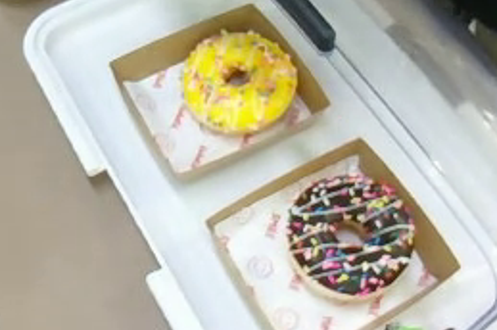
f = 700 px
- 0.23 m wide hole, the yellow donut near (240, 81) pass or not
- Yes
